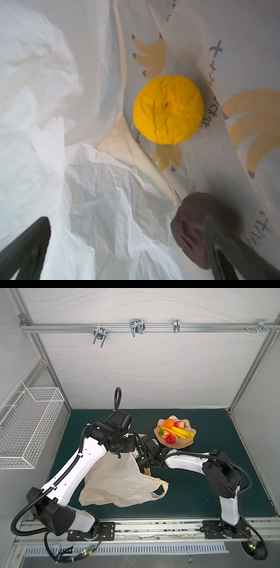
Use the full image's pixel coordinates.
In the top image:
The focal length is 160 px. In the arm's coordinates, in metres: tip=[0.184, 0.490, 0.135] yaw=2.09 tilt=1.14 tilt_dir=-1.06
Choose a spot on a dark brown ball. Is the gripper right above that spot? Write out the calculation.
Dark brown ball: pixel (191, 232)
Where the gripper would land: (242, 170)
Error right in the picture ≈ -0.001 m
Error up in the picture ≈ -0.052 m
Picture right, in the arm's axes = (cos(yaw), sin(yaw)) = (cos(2.09), sin(2.09)) = (-0.496, 0.868)
Picture up, in the arm's axes = (-sin(yaw), cos(yaw)) = (-0.868, -0.496)
Move = error right * picture right + error up * picture up = -0.001 * (-0.496, 0.868) + (-0.052) * (-0.868, -0.496) = (0.046, 0.025) m
New position = tip + move = (0.184, 0.490) + (0.046, 0.025) = (0.230, 0.515) m
Distance to move = sqrt(0.046^2 + 0.025^2) = 0.052 m
Lined up (within 0.02 m)? 0.052 >= 0.02, so no
